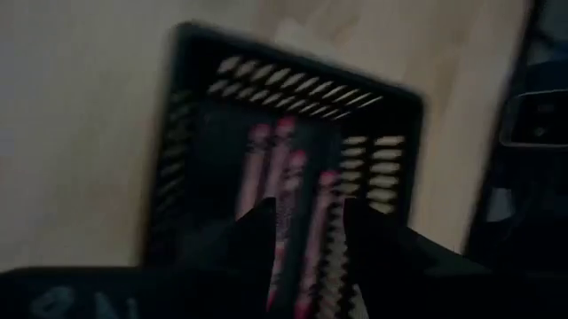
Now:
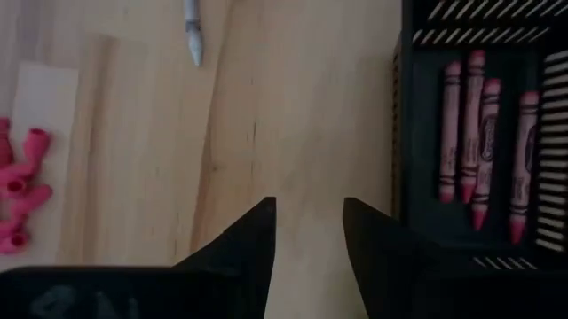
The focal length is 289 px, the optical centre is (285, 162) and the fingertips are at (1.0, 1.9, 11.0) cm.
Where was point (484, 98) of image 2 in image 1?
[287, 170]
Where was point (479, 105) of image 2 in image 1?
[282, 176]
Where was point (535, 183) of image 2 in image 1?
[321, 265]
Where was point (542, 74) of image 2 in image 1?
[340, 156]
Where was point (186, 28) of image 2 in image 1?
out of view
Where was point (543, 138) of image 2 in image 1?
[333, 219]
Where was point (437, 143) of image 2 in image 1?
[228, 220]
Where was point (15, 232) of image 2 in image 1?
out of view
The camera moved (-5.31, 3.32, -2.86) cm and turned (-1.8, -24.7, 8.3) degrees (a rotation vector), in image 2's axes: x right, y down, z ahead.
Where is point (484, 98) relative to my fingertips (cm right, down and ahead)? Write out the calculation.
Same point in image 1: (287, 170)
Lens distortion: small
With the camera's turn undone = (287, 170) rotated by (1.8, 24.7, -8.3) degrees = (420, 151)
Shift in x = 420 − 484 = -64 px
Pixels from centre = 420 − 285 = 135 px
Depth = (focal length × move right − pixels from centre × move ahead) ÷ shift = (289 × (-5.31) − 135 × (-2.86)) ÷ (-64) = (-1534.59 − (-386.1)) ÷ (-64) = -1148.49 ÷ (-64) = 17.9 cm
Right of the camera ≈ 12.5 cm
Down from the camera ≈ -4.0 cm
Offset = (right, down, depth) − fingertips = (12.5, -4.0, 17.9) − (1.0, 1.9, 11.0) = (11.5, -5.9, 6.9) cm
Between the fingers? no
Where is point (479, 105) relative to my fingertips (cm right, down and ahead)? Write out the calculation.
Same point in image 1: (282, 176)
Lens distortion: small
With the camera's turn undone = (282, 176) rotated by (1.8, 24.7, -8.3) degrees = (415, 158)
Shift in x = 415 − 479 = -64 px
Pixels from centre = 415 − 285 = 130 px
Depth = (focal length × move right − pixels from centre × move ahead) ÷ shift = (289 × (-5.31) − 130 × (-2.86)) ÷ (-64) = (-1534.59 − (-371.8)) ÷ (-64) = -1162.79 ÷ (-64) = 18.2 cm
Right of the camera ≈ 12.4 cm
Down from the camera ≈ -3.6 cm
Offset = (right, down, depth) − fingertips = (12.4, -3.6, 18.2) − (1.0, 1.9, 11.0) = (11.4, -5.5, 7.2) cm
Between the fingers? no
